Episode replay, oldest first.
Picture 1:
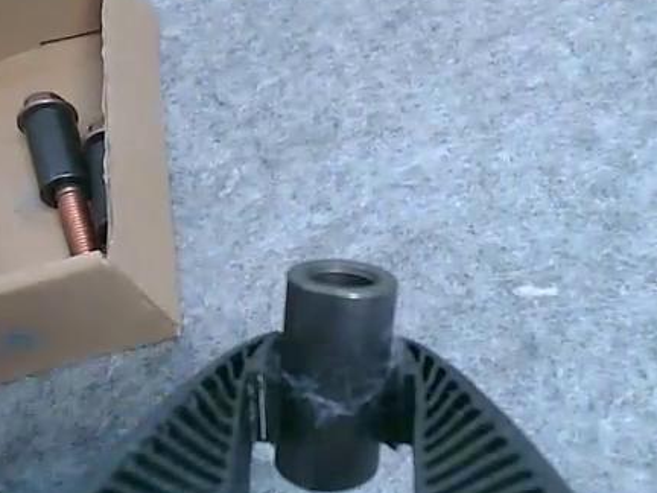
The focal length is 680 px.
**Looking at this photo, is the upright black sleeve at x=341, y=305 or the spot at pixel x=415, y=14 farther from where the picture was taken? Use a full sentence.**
Between the upright black sleeve at x=341, y=305 and the spot at pixel x=415, y=14, the more distant from the lens is the spot at pixel x=415, y=14.

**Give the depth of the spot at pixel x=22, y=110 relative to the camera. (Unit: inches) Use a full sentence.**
Along the camera's viewing axis, the spot at pixel x=22, y=110 is 10.0 inches out.

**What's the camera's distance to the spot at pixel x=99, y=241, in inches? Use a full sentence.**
Relative to the camera, the spot at pixel x=99, y=241 sits at a depth of 9.4 inches.

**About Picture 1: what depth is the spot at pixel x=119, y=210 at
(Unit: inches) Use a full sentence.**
The scene depth at the spot at pixel x=119, y=210 is 7.7 inches.

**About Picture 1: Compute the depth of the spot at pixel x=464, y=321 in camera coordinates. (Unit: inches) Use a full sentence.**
Seen from the camera, the spot at pixel x=464, y=321 lies at a depth of 8.1 inches.

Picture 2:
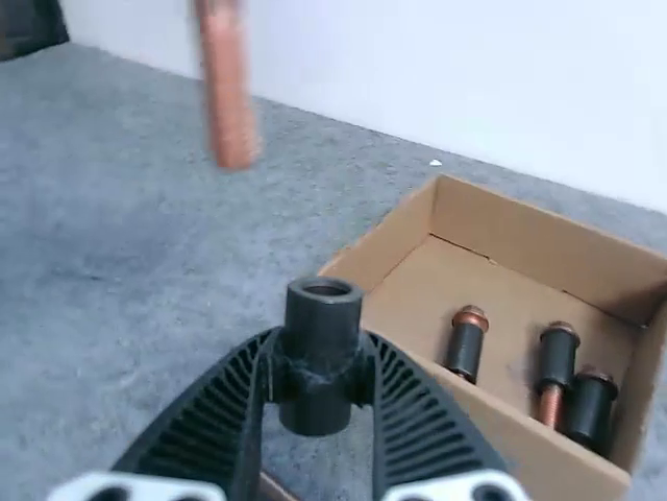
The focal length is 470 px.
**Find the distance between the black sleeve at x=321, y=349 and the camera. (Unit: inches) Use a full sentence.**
Relative to the camera, the black sleeve at x=321, y=349 sits at a depth of 4.4 inches.

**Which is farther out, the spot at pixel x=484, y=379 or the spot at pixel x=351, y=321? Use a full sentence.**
Between the spot at pixel x=484, y=379 and the spot at pixel x=351, y=321, the greater distance from the camera belongs to the spot at pixel x=484, y=379.

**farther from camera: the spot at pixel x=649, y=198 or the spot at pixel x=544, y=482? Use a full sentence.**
Measured from the camera, the farther of the spot at pixel x=649, y=198 and the spot at pixel x=544, y=482 is the spot at pixel x=649, y=198.

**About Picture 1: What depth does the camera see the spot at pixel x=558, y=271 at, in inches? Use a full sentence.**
The spot at pixel x=558, y=271 has a depth from the camera of 8.1 inches.

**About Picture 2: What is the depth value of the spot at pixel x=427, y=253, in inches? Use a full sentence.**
The distance between the lens and the spot at pixel x=427, y=253 is 13.1 inches.

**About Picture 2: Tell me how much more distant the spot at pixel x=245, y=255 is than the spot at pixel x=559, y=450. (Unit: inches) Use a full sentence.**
Along the optical axis, the spot at pixel x=245, y=255 lies beyond the spot at pixel x=559, y=450 by 5.9 inches.

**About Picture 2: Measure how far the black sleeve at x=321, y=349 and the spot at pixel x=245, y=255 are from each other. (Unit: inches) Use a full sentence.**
As the crow flies, the black sleeve at x=321, y=349 to the spot at pixel x=245, y=255 is 8.8 inches.

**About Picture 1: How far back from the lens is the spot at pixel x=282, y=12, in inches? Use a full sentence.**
The camera sees the spot at pixel x=282, y=12 at a depth of 11.0 inches.

